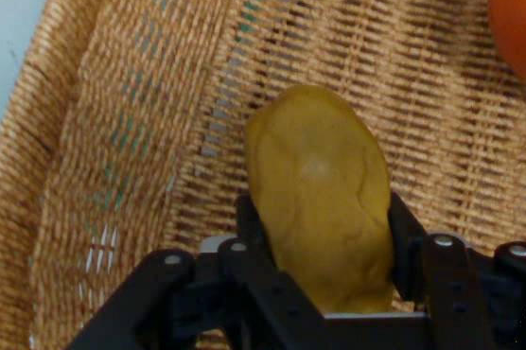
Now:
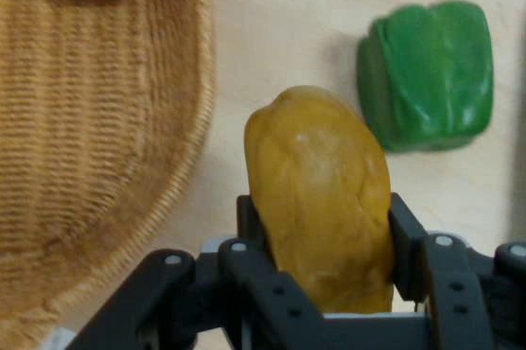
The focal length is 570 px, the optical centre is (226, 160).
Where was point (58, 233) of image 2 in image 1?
out of view
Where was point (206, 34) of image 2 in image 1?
out of view
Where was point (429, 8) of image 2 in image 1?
out of view
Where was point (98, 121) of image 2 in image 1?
hidden
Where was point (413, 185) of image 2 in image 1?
out of view
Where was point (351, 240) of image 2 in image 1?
moved
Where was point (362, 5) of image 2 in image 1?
out of view
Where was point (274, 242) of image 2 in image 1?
moved
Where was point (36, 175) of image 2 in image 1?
out of view
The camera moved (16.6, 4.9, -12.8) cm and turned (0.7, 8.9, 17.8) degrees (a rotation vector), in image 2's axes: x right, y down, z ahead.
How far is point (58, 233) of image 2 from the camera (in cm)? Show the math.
Same point in image 1: out of view, so can't triangulate
Depth ~ 34.3 cm
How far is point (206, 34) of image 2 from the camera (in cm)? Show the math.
Same point in image 1: out of view, so can't triangulate
Depth ~ 29.2 cm
